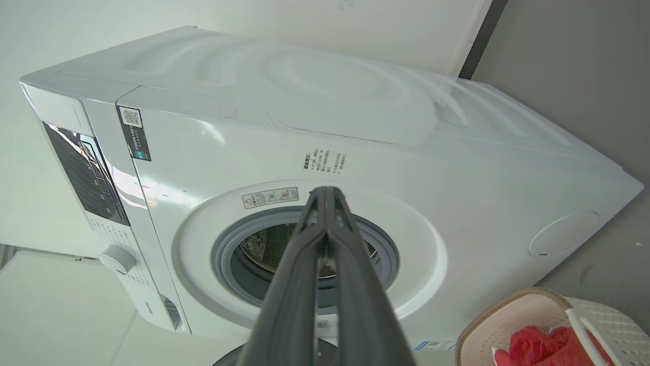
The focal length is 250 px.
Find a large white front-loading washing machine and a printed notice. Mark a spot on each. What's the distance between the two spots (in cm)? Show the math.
Large white front-loading washing machine: pixel (204, 122), depth: about 26.8 cm
Printed notice: pixel (323, 160), depth: about 29.8 cm
Offset across the image: about 13.4 cm
Depth offset = 29.8 - 26.8 = 3.0 cm
Distance = sqrt(offset across the image^2 + depth offset^2) = sqrt(13.4^2 + 3.0^2) = 13.7 cm
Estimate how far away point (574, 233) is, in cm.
39.4
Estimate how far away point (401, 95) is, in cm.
47.2
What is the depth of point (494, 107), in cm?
54.5
